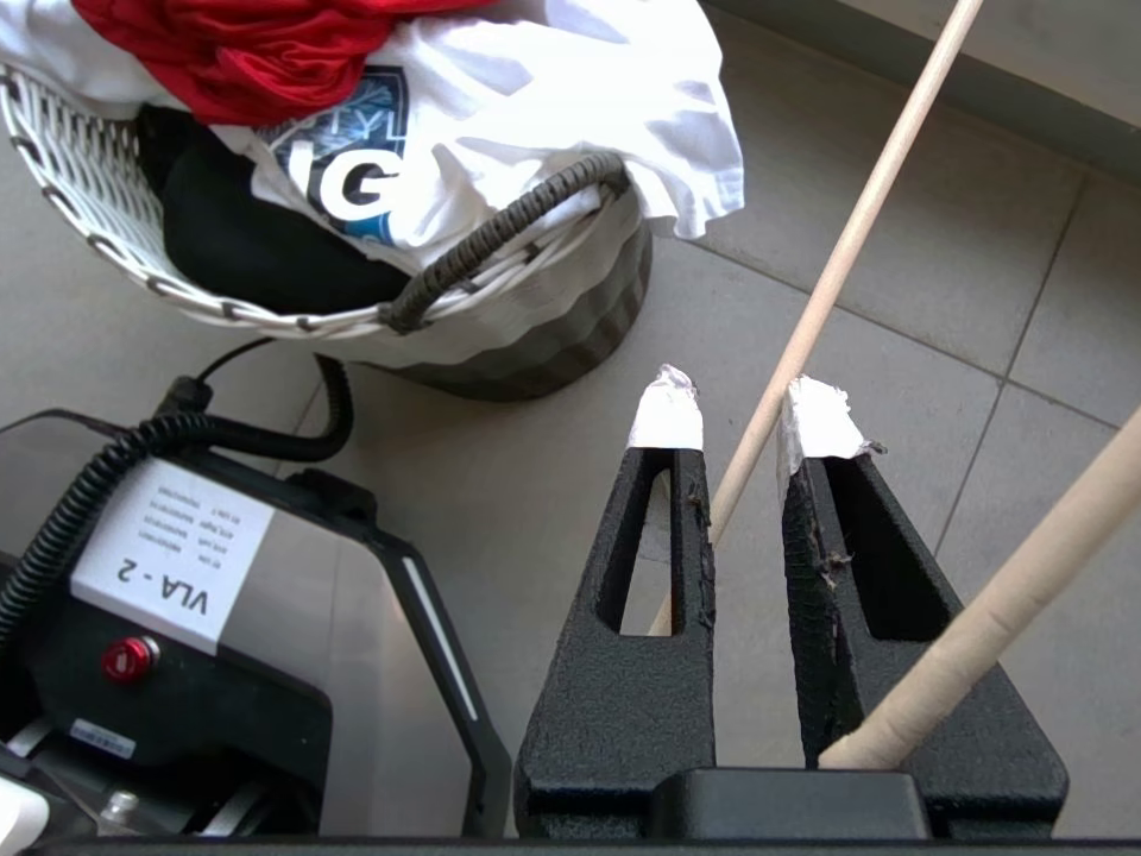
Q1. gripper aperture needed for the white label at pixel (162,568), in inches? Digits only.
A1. 3.9

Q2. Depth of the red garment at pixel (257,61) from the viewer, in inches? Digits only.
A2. 14.5

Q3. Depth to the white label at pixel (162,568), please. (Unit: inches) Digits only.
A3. 18.7

